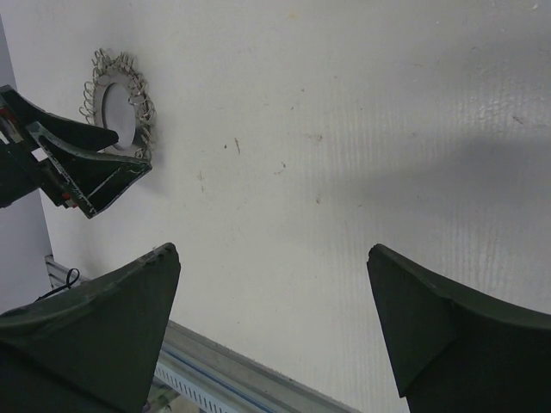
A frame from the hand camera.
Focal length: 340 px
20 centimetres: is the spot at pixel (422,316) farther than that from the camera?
No.

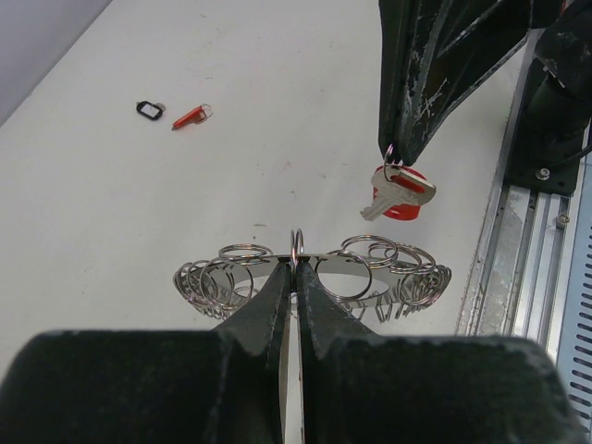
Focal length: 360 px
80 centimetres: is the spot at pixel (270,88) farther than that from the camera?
No.

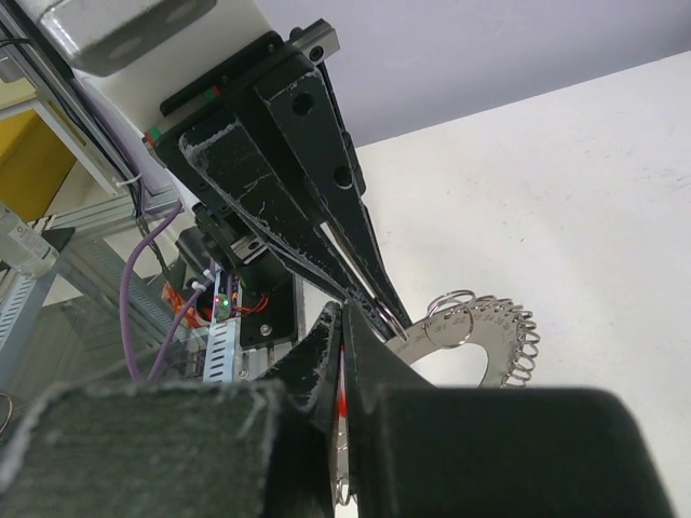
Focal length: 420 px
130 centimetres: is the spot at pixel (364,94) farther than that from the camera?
No.

